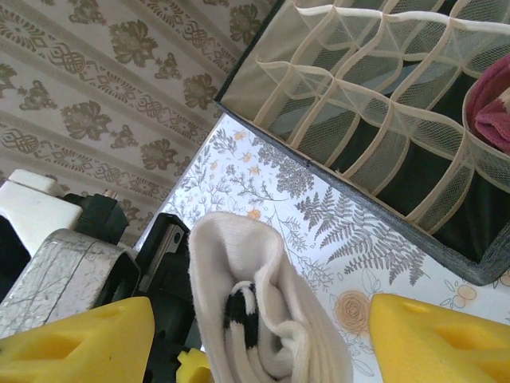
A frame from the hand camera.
Say how the jaws should travel, in their own frame, to arrive at the bundled cream sock at pixel [271, 279]. (Unit: centimeters) Digits only. Positive means right and up and forward. -> (0.3, 0.5, 0.7)
How much further along its pointing direction must the tool tip go to reach the level of the box at pixel [351, 171] (centimeters)? Digits only. -> 16.9
Sideways move to line up with the box at pixel [351, 171], please. (Unit: centimeters) Digits only. Positive means right. -> 7.7
